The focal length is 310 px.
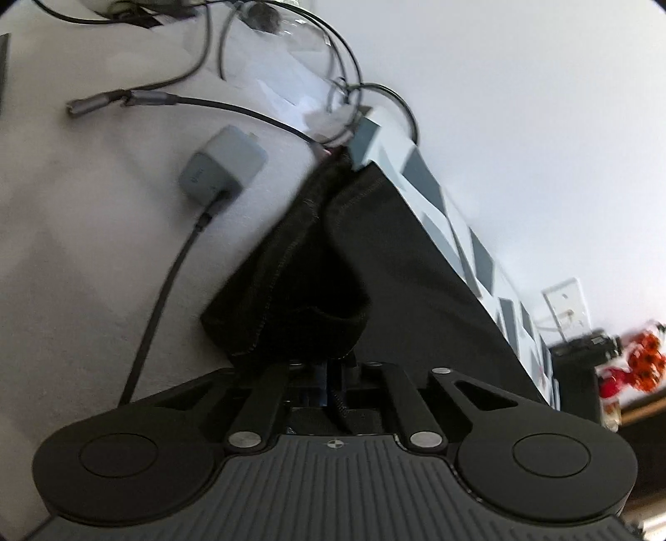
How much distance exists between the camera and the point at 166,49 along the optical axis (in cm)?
16.6

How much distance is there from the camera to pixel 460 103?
0.35 meters

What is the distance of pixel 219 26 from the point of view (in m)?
0.22

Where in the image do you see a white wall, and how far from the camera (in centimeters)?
[541, 125], 33.1 centimeters

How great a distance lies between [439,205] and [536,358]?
45.5cm

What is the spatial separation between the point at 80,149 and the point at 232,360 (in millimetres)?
133

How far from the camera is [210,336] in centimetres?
13.2

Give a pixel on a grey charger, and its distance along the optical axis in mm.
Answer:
[223,166], 131 mm

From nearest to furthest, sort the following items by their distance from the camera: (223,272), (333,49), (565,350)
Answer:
(223,272) → (333,49) → (565,350)

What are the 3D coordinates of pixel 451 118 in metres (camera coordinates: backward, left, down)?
(-0.372, -0.165, -0.221)

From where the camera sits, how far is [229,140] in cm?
13.8

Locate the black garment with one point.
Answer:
[375,258]

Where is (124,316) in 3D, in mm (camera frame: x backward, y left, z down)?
(-108, 86, 16)

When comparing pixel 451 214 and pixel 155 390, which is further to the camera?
pixel 451 214

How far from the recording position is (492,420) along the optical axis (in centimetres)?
6.2

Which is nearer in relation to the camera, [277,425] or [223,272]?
[277,425]

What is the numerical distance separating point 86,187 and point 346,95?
1.087 feet

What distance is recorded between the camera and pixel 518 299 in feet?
1.97

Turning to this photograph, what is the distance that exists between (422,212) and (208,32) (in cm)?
32.4

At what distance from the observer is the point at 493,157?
1.309 feet
